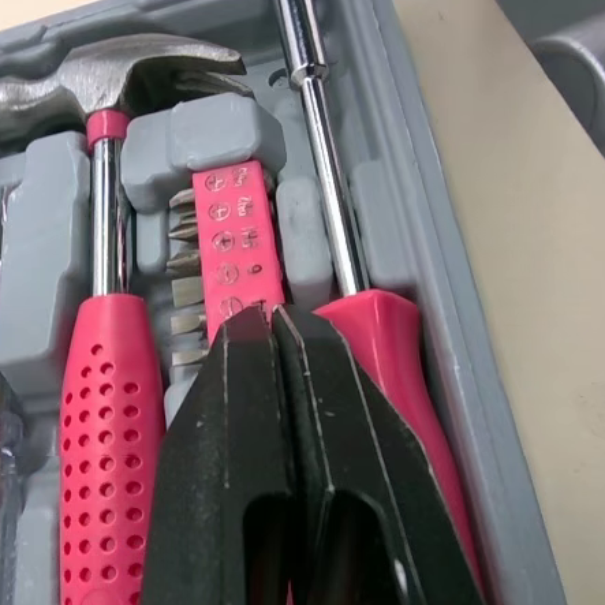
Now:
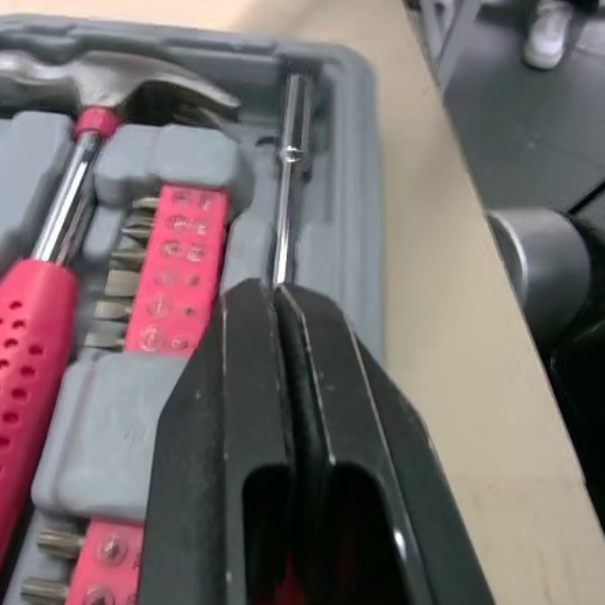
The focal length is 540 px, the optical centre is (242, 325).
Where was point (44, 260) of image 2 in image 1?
[106, 293]
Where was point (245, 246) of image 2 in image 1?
[295, 214]
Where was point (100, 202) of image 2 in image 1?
[137, 211]
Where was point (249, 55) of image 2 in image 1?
out of view
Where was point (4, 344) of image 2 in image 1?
[100, 391]
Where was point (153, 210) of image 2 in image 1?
[192, 204]
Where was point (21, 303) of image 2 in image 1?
[100, 346]
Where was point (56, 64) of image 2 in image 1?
[44, 78]
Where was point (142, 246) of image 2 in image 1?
[193, 246]
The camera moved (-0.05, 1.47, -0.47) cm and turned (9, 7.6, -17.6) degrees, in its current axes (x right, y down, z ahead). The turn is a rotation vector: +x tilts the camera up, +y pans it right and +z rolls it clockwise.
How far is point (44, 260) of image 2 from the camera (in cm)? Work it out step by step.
Match in image 1: (106, 293)
Lens distortion: small
Without the rotation = (106, 293) rotated by (-9, -7.6, 17.6) degrees = (32, 325)
Parallax in y = 325 - 260 = 65 px
Pixels from centre = 325 - 325 = 0 px
Depth = (focal length × move down - pixels from centre × move ahead) / parallax = (540 × 1.47 - 0 × (-0.47)) / 65 = (793.8 - 0) / 65 = 793.8 / 65 = 12.2 cm
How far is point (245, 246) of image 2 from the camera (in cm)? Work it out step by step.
Match in image 1: (295, 214)
Lens distortion: small
Without the rotation = (295, 214) rotated by (-9, -7.6, 17.6) degrees = (241, 309)
Parallax in y = 309 - 246 = 63 px
Pixels from centre = 309 - 325 = -16 px
Depth = (focal length × move down - pixels from centre × move ahead) / parallax = (540 × 1.47 - (-16) × (-0.47)) / 63 = (793.8 - 7.52) / 63 = 786.28 / 63 = 12.5 cm
